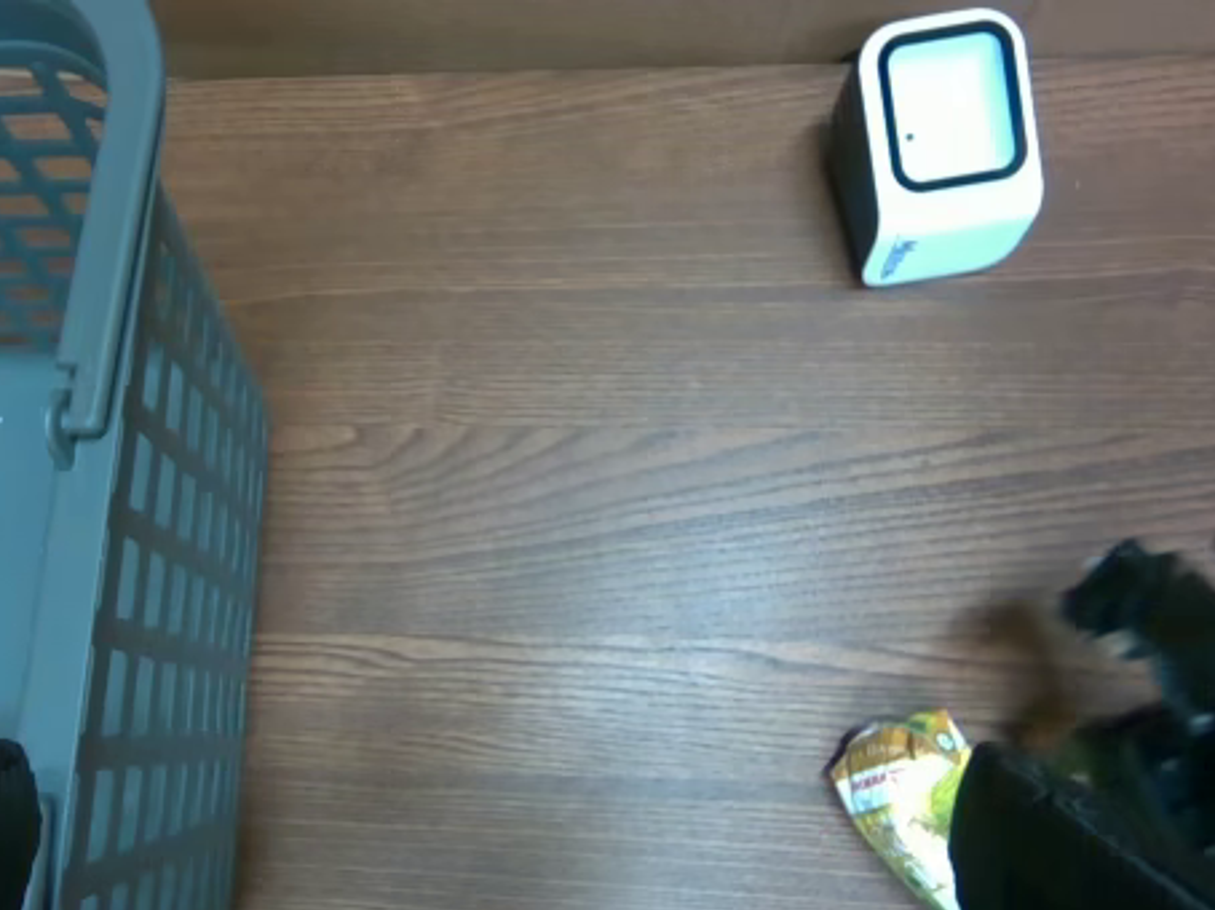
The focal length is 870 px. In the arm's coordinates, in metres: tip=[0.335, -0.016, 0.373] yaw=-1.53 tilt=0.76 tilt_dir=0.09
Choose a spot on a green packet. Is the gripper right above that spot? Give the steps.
Green packet: at (879, 785)
Going straight down, the gripper lands at: (514, 762)
Offset right in the picture ≈ 0.176 m
Offset up in the picture ≈ -0.010 m
Picture right, in the arm's axes = (cos(yaw), sin(yaw)) = (cos(-1.53), sin(-1.53)) = (0.041, -0.999)
Picture up, in the arm's axes = (-sin(yaw), cos(yaw)) = (0.999, 0.041)
Move = offset right × picture right + offset up × picture up = 0.176 × (0.041, -0.999) + (-0.010) × (0.999, 0.041) = (-0.003, -0.176) m
New position = tip + move = (0.335, -0.016) + (-0.003, -0.176) = (0.332, -0.192) m
Distance to move = √((-0.003)² + (-0.176)²) = 0.176 m
Lined up (within 0.02 m)? 0.176 ≥ 0.02, so no
